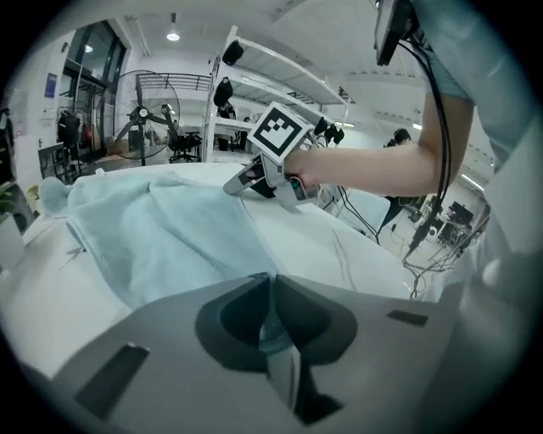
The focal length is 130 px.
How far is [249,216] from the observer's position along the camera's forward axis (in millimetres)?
208

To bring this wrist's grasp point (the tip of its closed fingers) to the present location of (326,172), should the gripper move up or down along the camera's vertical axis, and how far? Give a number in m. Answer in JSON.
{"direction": "up", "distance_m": 0.118}

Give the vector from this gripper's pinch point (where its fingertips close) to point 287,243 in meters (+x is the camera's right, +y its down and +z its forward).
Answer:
(0.015, -0.012, 0.063)

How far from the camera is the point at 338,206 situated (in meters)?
1.333

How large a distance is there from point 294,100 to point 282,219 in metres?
1.639

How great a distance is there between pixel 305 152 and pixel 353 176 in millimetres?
84

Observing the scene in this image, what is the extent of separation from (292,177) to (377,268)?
0.201 meters

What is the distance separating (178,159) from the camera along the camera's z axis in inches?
84.10

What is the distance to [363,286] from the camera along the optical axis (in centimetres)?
12.4

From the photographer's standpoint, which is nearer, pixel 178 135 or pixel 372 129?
pixel 178 135

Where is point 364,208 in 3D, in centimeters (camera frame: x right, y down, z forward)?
(107.3, -6.7, 128.0)

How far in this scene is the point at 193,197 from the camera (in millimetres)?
212

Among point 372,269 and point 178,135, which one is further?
point 178,135

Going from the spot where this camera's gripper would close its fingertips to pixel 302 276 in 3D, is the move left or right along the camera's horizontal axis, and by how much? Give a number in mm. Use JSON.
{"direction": "right", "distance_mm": 27}

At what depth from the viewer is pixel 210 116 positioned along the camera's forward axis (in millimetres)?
888

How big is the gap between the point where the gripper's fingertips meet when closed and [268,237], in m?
0.070

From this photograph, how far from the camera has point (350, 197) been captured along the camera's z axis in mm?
1221

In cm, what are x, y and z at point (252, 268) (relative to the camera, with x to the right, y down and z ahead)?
(-2.0, 5.8, 13.1)

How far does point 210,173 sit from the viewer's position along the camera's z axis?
381mm

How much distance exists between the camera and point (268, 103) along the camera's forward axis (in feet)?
4.820

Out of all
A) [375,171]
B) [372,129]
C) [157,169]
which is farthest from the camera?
[372,129]

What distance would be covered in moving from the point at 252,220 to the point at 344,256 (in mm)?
151

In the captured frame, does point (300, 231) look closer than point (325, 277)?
No

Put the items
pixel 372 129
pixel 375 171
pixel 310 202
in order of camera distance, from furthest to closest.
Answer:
pixel 372 129
pixel 310 202
pixel 375 171

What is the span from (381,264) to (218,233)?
251 millimetres

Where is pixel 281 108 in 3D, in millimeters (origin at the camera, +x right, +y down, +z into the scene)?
(14, -141, 142)

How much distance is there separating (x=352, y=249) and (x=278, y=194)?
15.7cm
